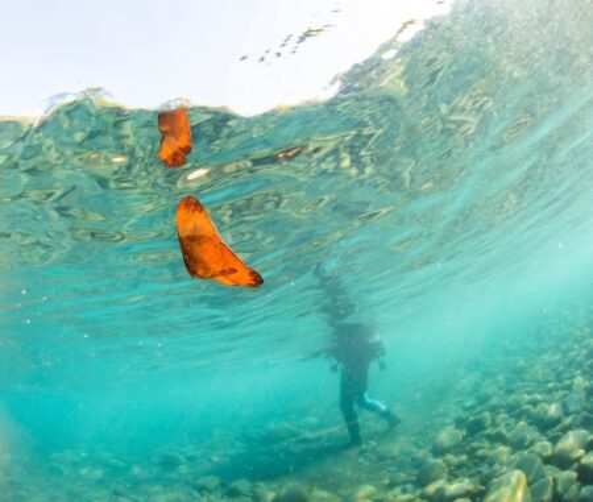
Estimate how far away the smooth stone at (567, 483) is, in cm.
544.5
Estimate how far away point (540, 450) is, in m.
6.60
